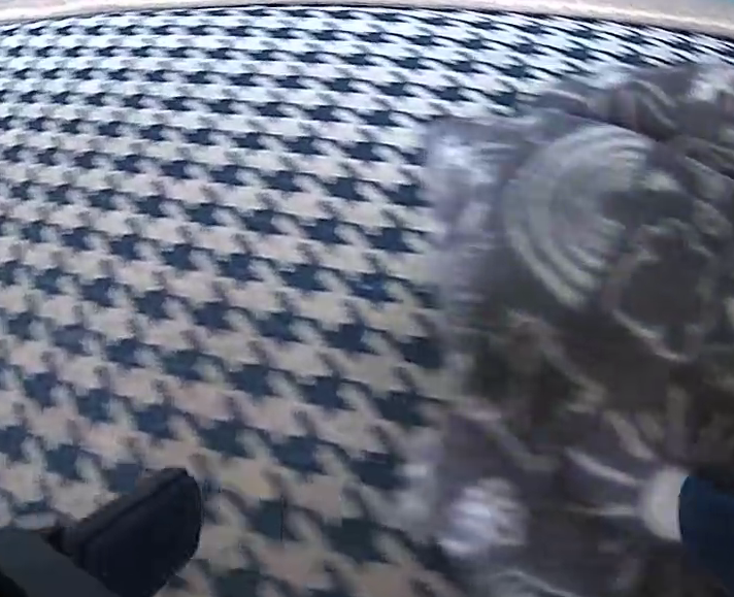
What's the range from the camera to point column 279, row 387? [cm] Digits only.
23.5
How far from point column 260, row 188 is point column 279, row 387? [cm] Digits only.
9.3
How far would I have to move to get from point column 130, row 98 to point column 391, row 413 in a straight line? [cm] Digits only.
22.1
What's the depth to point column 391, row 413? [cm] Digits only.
22.3
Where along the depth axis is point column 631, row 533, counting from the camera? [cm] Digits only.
16.2
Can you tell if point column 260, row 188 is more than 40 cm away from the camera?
Nope
